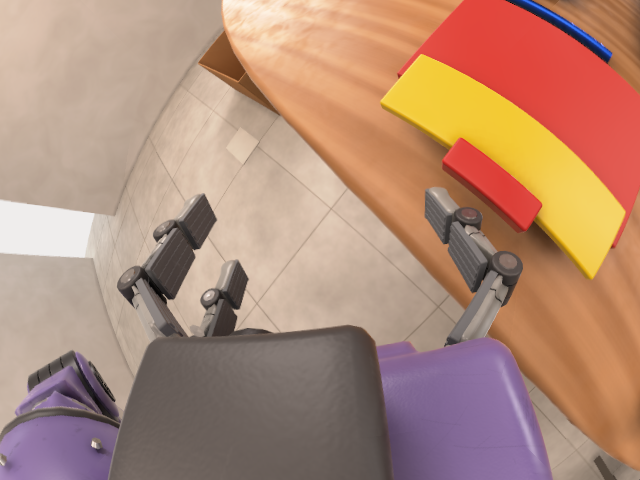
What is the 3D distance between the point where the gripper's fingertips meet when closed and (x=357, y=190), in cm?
11.4

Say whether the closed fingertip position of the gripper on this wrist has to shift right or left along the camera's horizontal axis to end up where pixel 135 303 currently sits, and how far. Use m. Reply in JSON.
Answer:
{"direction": "left", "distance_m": 0.074}

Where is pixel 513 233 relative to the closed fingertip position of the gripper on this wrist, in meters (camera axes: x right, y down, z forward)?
(0.173, 0.006, 0.029)

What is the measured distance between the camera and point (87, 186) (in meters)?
1.735

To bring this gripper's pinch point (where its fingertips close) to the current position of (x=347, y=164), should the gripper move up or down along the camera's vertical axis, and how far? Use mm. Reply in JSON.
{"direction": "up", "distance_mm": 68}

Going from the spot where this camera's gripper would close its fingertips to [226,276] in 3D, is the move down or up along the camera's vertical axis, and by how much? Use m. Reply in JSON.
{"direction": "down", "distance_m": 0.035}

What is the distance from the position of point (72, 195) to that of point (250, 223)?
2161 mm

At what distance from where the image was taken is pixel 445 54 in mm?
150

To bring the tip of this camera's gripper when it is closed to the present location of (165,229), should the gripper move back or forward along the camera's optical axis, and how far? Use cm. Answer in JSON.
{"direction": "back", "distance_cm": 4.3}

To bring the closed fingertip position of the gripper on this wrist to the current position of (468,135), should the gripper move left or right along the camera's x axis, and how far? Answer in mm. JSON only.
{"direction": "right", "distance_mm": 87}

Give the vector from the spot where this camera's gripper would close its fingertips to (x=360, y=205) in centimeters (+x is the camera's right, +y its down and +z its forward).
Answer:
(16.6, -13.2, 88.3)

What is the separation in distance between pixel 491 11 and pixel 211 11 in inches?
100.75

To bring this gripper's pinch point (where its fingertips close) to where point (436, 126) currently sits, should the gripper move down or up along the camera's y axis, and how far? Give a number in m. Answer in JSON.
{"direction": "up", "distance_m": 0.058}

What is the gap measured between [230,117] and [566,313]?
1741mm

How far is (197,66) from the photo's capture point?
1.743 m

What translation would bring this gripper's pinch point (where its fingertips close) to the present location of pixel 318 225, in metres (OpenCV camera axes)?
(-0.008, -0.052, 0.959)

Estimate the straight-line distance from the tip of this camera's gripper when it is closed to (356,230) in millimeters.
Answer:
896

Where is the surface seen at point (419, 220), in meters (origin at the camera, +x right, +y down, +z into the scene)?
(0.092, -0.018, 0.223)

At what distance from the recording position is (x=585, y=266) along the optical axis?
8.8 cm

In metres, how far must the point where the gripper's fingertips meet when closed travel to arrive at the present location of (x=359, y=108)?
0.174
